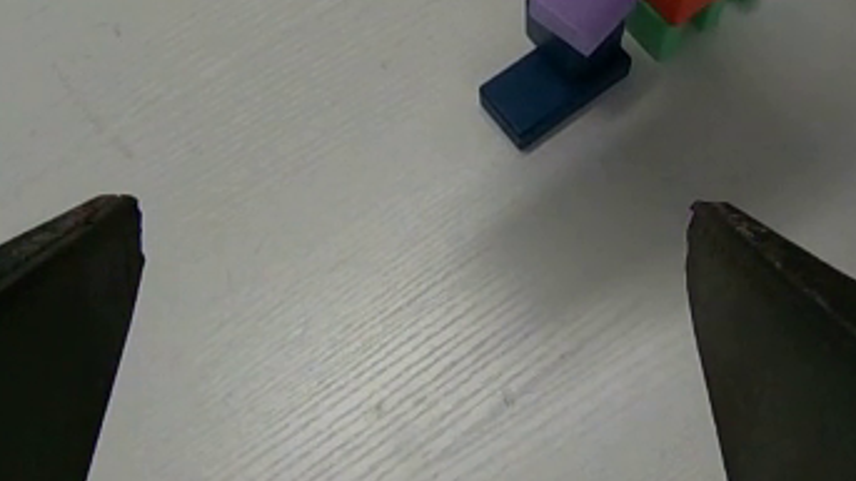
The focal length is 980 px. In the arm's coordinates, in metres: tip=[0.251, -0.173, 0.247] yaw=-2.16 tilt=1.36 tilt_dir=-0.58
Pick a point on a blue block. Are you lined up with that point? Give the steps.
Blue block: at (530, 95)
Going straight down, the gripper lands at: (459, 452)
Offset right in the image ≈ 0.030 m
Offset up in the image ≈ 0.138 m
Image right, in the arm's axes = (cos(yaw), sin(yaw)) = (cos(-2.16), sin(-2.16)) = (-0.556, -0.831)
Image up, in the arm's axes = (-sin(yaw), cos(yaw)) = (0.831, -0.556)
Move = offset right × image right + offset up × image up = 0.030 × (-0.556, -0.831) + 0.138 × (0.831, -0.556) = (0.098, -0.102) m
Goal = tip + move = (0.251, -0.173) + (0.098, -0.102) = (0.349, -0.275) m
Length of the move = √(0.098² + (-0.102)²) = 0.141 m
Lined up (within 0.02 m)? 0.141 ≥ 0.02, so no
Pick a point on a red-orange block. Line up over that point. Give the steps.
Red-orange block: at (675, 1)
Going straight down, the gripper lands at: (459, 452)
Offset right in the image ≈ 0.087 m
Offset up in the image ≈ 0.160 m
Image right, in the arm's axes = (cos(yaw), sin(yaw)) = (cos(-2.16), sin(-2.16)) = (-0.556, -0.831)
Image up, in the arm's axes = (-sin(yaw), cos(yaw)) = (0.831, -0.556)
Move = offset right × image right + offset up × image up = 0.087 × (-0.556, -0.831) + 0.160 × (0.831, -0.556) = (0.085, -0.161) m
Goal = tip + move = (0.251, -0.173) + (0.085, -0.161) = (0.336, -0.334) m
Length of the move = √(0.085² + (-0.161)²) = 0.182 m
Lined up before the move (within 0.02 m)? 0.182 ≥ 0.02, so no
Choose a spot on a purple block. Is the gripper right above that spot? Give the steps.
Purple block: at (587, 1)
Going straight down, the gripper lands at: (459, 452)
Offset right in the image ≈ 0.051 m
Offset up in the image ≈ 0.154 m
Image right, in the arm's axes = (cos(yaw), sin(yaw)) = (cos(-2.16), sin(-2.16)) = (-0.556, -0.831)
Image up, in the arm's axes = (-sin(yaw), cos(yaw)) = (0.831, -0.556)
Move = offset right × image right + offset up × image up = 0.051 × (-0.556, -0.831) + 0.154 × (0.831, -0.556) = (0.100, -0.128) m
Goal = tip + move = (0.251, -0.173) + (0.100, -0.128) = (0.351, -0.301) m
Length of the move = √(0.100² + (-0.128)²) = 0.162 m
Lined up (within 0.02 m)? 0.162 ≥ 0.02, so no
